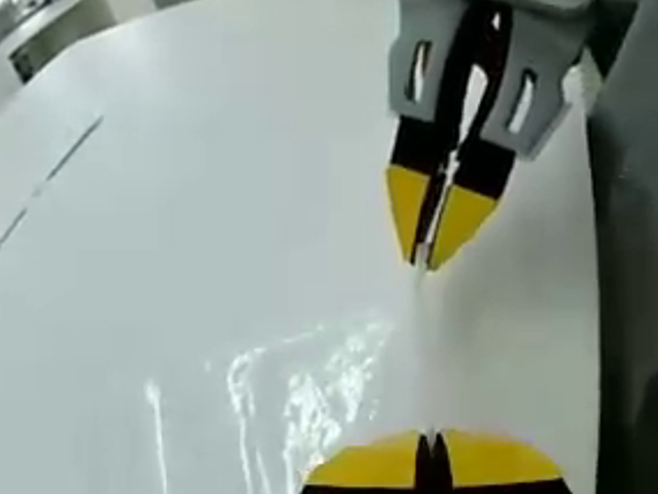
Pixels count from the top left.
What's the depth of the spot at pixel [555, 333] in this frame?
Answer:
The depth is 21.2 centimetres.
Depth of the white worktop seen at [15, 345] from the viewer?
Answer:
Around 34.6 centimetres.
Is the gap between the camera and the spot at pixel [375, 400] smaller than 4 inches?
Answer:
No.
